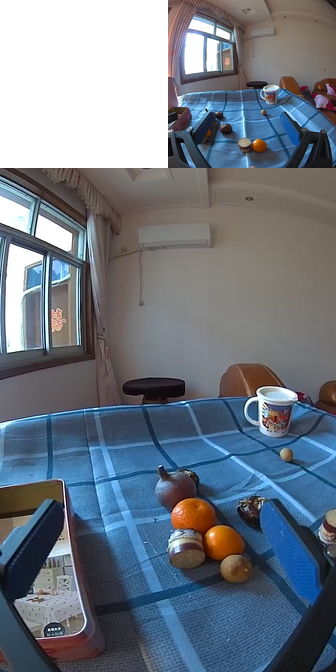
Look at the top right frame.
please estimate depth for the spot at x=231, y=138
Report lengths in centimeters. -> approximately 19.9 cm
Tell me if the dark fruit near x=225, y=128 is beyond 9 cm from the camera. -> yes
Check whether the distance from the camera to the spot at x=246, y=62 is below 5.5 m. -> yes
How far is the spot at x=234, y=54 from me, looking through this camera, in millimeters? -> approximately 2393 mm
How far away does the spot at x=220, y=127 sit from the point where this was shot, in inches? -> approximately 8.8 in
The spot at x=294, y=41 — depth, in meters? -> approximately 2.016 m
